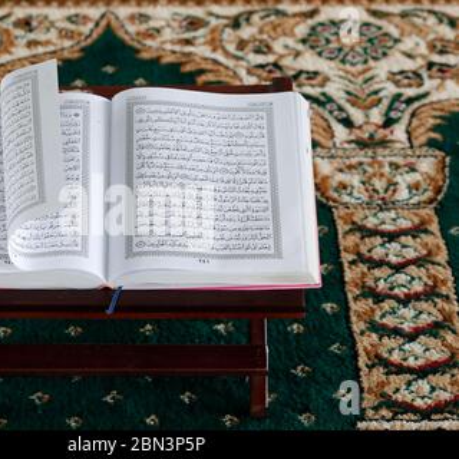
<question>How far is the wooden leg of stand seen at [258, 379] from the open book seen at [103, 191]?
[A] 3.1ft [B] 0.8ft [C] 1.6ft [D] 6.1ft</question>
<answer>B</answer>
